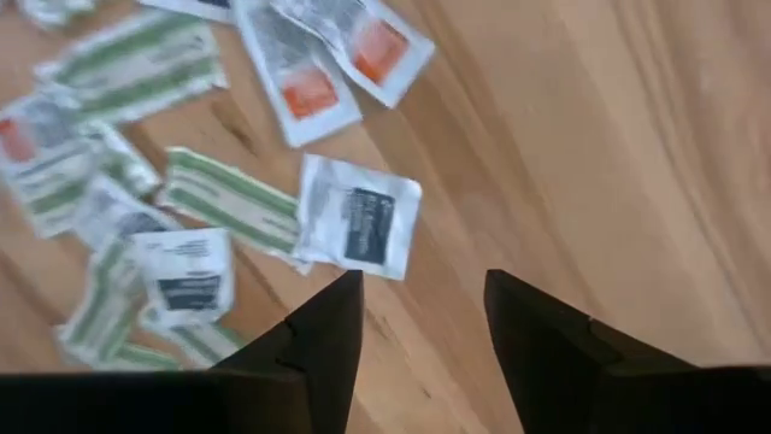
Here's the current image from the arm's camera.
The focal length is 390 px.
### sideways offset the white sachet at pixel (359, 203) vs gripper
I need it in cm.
2.7 centimeters left

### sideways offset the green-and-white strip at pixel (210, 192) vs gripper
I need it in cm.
10.1 centimeters left

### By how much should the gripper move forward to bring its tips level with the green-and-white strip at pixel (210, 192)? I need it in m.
0.087 meters

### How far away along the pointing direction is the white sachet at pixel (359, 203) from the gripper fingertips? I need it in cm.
7.7 centimeters

